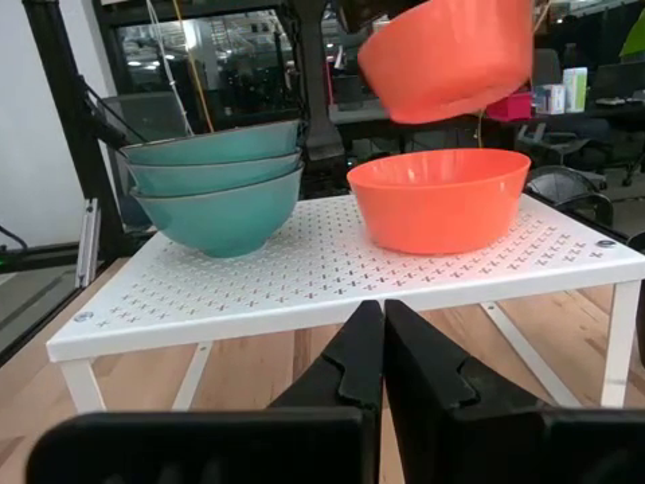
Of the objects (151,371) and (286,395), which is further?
(151,371)

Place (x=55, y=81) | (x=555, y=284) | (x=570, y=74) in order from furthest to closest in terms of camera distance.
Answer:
(x=570, y=74) > (x=55, y=81) > (x=555, y=284)

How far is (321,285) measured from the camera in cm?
25.5

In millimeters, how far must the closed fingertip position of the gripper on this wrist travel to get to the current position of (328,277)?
156

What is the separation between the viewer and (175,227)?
0.935 feet

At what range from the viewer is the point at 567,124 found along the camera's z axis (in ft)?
8.688

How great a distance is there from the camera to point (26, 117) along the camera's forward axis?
303.2 cm

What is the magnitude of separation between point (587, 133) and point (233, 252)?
3945 mm

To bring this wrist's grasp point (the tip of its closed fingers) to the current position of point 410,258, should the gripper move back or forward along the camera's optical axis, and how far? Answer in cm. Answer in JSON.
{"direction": "forward", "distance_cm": 16.7}

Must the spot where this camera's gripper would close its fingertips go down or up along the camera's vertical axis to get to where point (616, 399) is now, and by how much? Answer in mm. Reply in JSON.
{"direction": "down", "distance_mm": 80}

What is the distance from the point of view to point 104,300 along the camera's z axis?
10.73 inches

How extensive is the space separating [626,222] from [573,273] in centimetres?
346.5

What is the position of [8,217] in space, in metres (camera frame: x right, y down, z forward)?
(-2.062, -0.163, 2.925)

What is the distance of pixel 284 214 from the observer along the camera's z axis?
12.34 inches

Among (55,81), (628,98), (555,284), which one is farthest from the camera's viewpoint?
(628,98)

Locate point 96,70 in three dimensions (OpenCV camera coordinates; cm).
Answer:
(-193.5, -146.6, 378.5)

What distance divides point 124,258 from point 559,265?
74.1 centimetres

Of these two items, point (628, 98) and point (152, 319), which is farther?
point (628, 98)

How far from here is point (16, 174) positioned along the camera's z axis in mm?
2973

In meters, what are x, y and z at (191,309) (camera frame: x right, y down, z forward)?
(-0.073, 0.038, 0.245)

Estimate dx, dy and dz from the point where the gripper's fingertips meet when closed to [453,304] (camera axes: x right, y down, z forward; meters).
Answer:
(0.056, 0.015, 0.125)

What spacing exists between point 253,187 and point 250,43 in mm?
3875

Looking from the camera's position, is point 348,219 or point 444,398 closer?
point 444,398

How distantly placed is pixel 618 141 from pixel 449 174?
396.9cm

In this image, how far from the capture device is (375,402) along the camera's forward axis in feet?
0.192

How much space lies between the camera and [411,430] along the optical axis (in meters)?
0.074

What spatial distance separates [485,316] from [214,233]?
0.309 m
